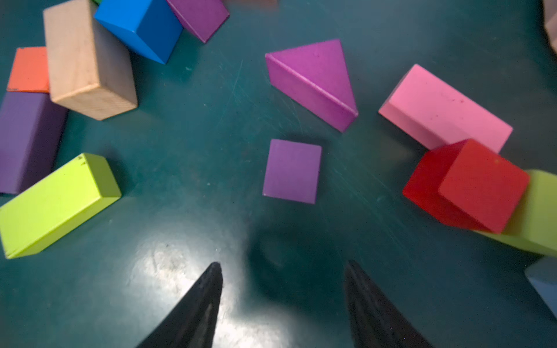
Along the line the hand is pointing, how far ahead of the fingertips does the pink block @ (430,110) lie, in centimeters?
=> 4.9 cm
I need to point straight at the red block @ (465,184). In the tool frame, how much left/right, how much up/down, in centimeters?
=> Right: 8.4 cm; up: 4.0 cm
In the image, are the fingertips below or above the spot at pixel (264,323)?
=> Above
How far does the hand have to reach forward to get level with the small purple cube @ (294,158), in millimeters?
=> 37 mm
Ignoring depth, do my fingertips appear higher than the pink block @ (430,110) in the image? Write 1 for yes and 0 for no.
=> 0
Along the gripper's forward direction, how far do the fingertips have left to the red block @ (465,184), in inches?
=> 0.5 in
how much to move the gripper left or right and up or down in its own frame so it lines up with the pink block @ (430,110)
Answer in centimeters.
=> Right: 8.5 cm; up: 6.4 cm
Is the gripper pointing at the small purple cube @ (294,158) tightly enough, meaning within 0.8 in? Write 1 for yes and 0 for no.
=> 0
